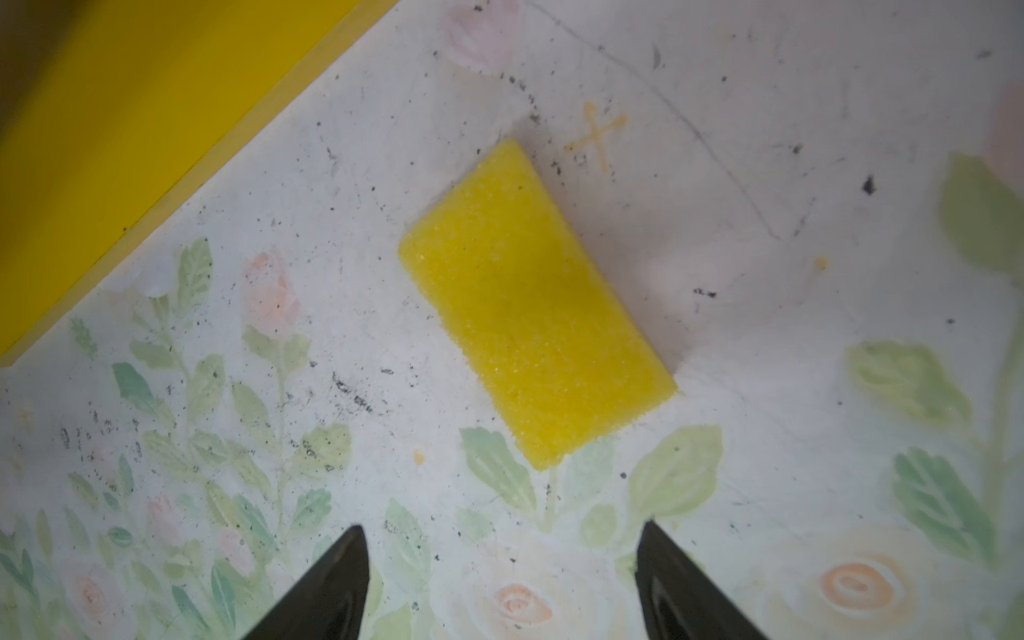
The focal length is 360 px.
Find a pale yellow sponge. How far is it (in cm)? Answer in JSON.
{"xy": [567, 365], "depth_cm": 14.8}
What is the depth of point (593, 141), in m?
0.148
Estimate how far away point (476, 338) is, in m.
0.160
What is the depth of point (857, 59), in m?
0.119
